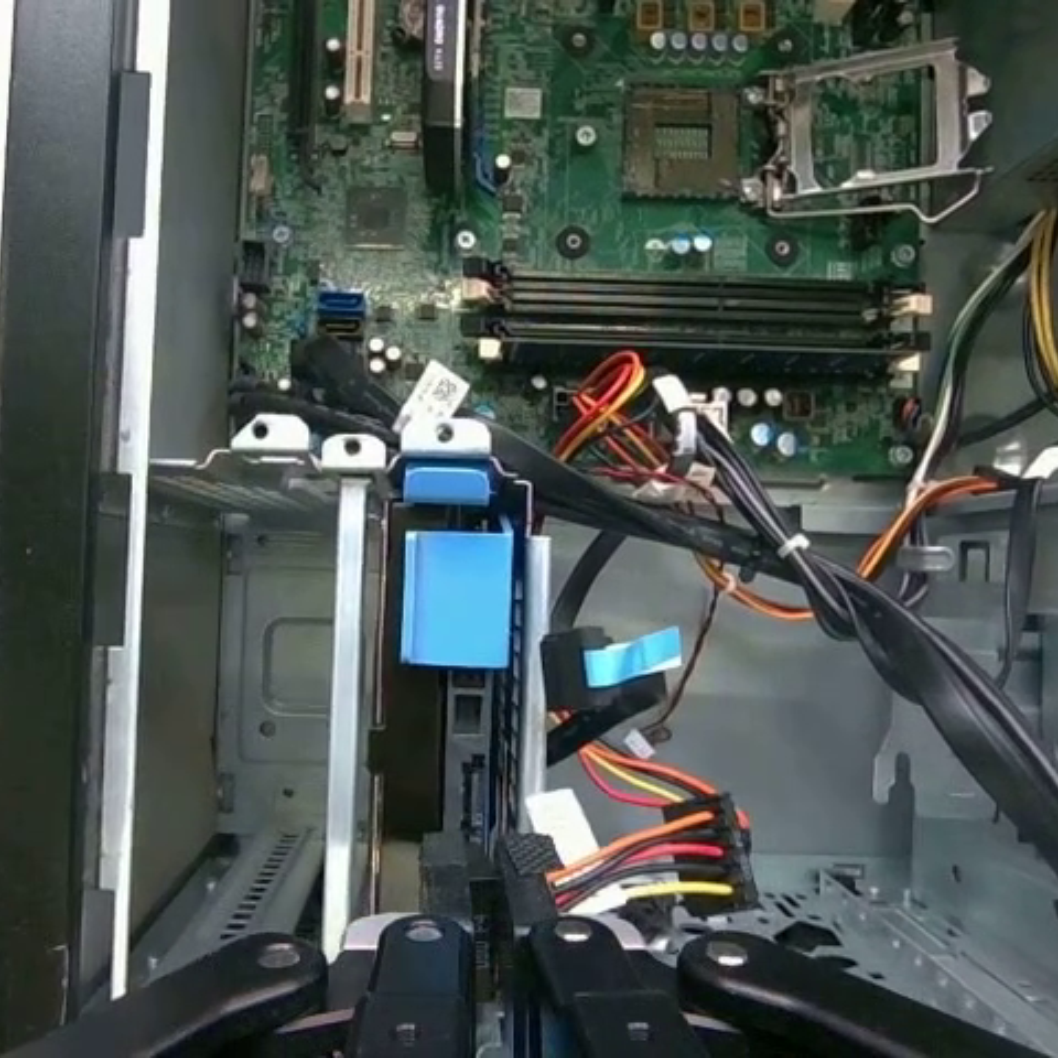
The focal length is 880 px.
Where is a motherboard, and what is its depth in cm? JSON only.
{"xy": [499, 188], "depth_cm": 31.5}
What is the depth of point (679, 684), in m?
0.32
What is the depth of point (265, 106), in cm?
31.8
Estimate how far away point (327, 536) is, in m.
0.32
